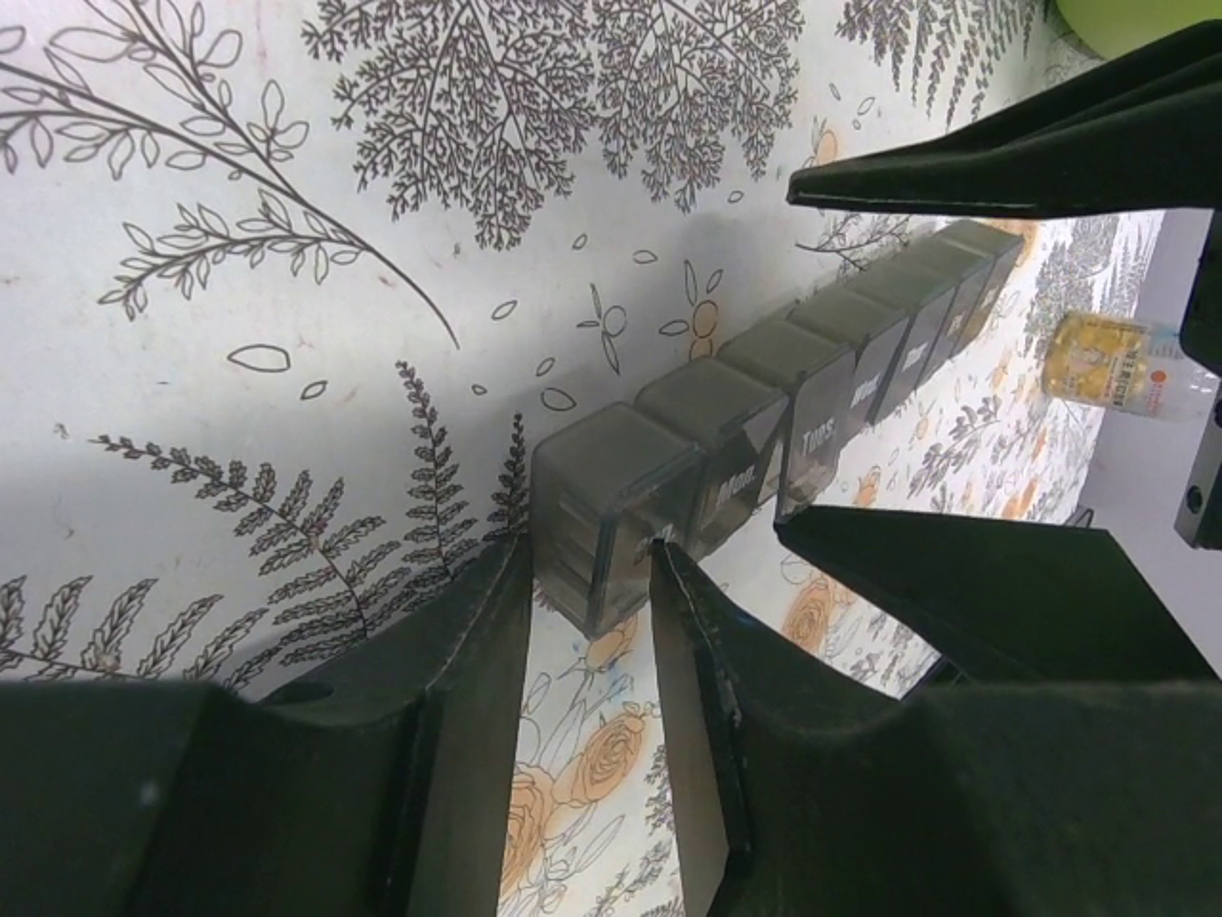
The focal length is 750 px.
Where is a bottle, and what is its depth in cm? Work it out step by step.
Pixel: (1117, 363)
Edge pixels: (1123, 412), (1141, 322)
Span in the image = √((1141 − 1123)² + (412 − 322)²) = 92 px
True span ≈ 4.9 cm
Depth = focal length × true span ÷ span in the image = 750 × 4.9 ÷ 92 = 39.9 cm
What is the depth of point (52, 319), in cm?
8.6
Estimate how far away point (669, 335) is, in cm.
16.9
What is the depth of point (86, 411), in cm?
9.1
